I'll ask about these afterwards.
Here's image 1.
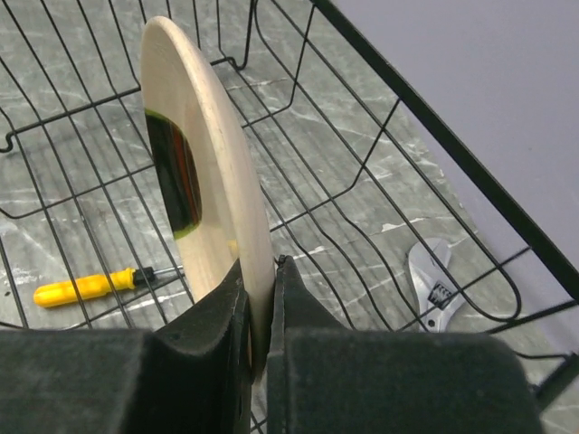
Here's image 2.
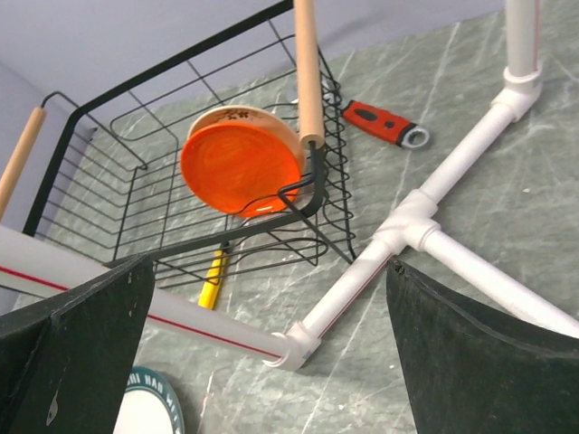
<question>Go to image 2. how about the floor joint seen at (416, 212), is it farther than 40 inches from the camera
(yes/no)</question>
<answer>No</answer>
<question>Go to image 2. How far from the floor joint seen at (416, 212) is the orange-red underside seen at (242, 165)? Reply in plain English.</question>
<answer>The real-world distance between the orange-red underside seen at (242, 165) and the floor joint seen at (416, 212) is approximately 8.5 inches.</answer>
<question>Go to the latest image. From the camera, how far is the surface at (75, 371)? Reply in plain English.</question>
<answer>From where the picture was taken, the surface at (75, 371) is about 3.7 inches away.</answer>
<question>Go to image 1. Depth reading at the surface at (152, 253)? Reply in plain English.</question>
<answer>The surface at (152, 253) lies at roughly 14.3 inches from the camera.</answer>
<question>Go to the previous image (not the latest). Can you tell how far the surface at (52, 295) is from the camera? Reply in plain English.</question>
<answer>From where the picture was taken, the surface at (52, 295) is about 12.6 inches away.</answer>
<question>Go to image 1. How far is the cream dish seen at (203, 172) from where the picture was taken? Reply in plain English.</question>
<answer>The z-distance from the camera to the cream dish seen at (203, 172) is 7.8 inches.</answer>
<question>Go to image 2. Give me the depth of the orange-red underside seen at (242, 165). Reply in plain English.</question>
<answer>The range from the camera to the orange-red underside seen at (242, 165) is 19.3 inches.</answer>
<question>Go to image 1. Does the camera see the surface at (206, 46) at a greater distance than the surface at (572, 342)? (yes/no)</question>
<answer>Yes</answer>
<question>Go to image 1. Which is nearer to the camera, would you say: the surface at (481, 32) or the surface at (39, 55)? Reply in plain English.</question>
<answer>Of the surface at (39, 55) and the surface at (481, 32), the one nearer the lens is the surface at (481, 32).</answer>
